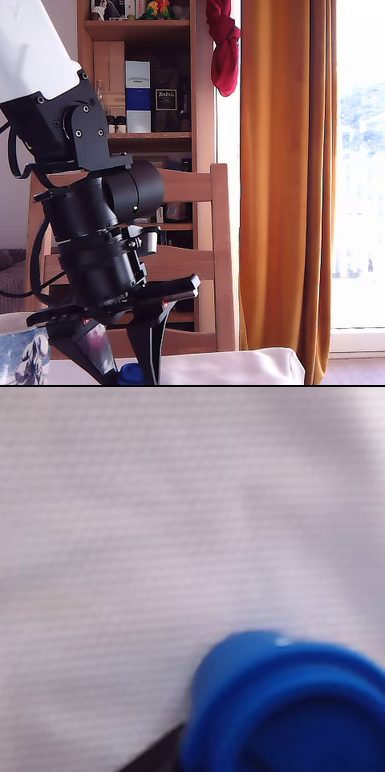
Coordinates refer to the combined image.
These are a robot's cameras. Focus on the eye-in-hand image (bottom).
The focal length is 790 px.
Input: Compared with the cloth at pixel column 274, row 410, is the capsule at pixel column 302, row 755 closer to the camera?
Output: Yep.
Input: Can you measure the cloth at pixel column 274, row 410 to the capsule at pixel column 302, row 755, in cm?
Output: 6.7 cm.
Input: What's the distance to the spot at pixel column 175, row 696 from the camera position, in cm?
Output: 15.5 cm.
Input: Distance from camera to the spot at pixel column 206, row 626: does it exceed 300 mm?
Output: Nope.
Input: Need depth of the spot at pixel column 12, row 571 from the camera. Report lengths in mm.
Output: 147 mm.
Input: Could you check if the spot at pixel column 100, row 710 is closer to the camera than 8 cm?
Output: Nope.
